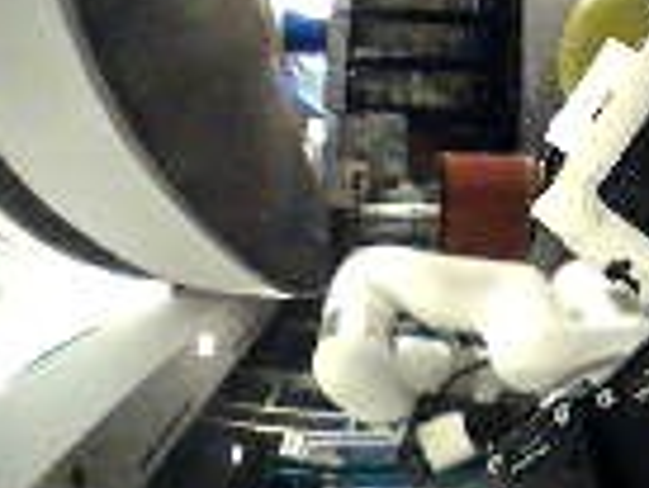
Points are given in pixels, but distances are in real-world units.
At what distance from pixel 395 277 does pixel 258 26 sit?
8.909ft

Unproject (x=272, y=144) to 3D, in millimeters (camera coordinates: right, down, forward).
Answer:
(-471, -818, 3151)

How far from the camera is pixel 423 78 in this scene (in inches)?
127.96

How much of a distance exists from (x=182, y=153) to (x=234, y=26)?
0.934 m

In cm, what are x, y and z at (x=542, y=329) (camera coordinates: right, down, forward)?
(19.5, 9.2, 30.5)

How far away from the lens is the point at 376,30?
3.138m

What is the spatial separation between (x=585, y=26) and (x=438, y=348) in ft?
2.399

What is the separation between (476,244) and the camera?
2920 millimetres

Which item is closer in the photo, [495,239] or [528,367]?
[528,367]

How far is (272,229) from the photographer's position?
3416 millimetres

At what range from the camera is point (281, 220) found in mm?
3547

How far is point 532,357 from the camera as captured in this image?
0.305 meters

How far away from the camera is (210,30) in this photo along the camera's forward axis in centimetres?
205.9

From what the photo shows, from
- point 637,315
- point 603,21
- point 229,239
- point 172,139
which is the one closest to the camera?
point 637,315

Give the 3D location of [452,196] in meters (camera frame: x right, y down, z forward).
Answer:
(0.974, -0.350, 2.701)

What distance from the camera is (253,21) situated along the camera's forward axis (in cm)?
242.8

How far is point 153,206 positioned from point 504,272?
2.266 metres

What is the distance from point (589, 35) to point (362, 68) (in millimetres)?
3045

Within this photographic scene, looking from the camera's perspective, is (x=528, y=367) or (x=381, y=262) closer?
(x=528, y=367)

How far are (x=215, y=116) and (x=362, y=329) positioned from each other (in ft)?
7.547

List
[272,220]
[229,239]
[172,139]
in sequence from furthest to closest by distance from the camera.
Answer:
[272,220] → [229,239] → [172,139]

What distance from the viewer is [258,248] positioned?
3.216m

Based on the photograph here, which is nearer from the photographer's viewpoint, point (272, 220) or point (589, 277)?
point (589, 277)
